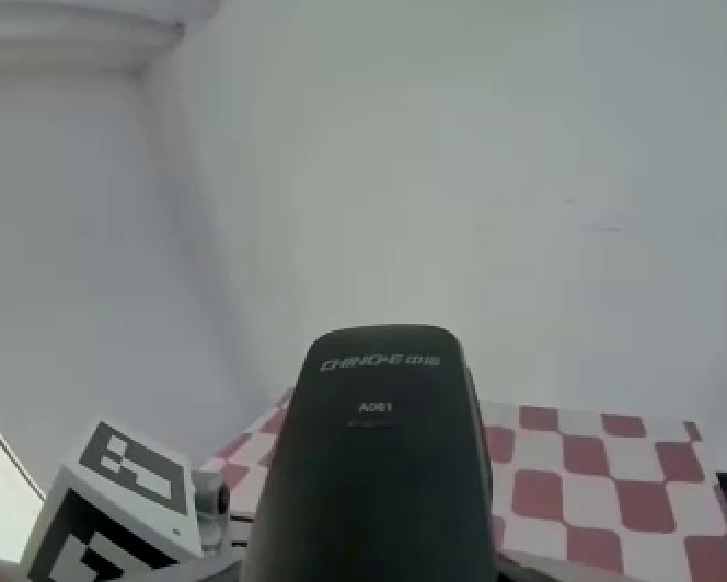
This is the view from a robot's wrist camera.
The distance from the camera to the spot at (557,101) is 32.0 in.
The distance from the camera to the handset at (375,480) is 2.6 in.
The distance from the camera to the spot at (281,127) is 45.3 in.
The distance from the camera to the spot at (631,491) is 11.6 in.
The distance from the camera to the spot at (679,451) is 12.9 in.
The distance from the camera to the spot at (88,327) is 42.6 in.
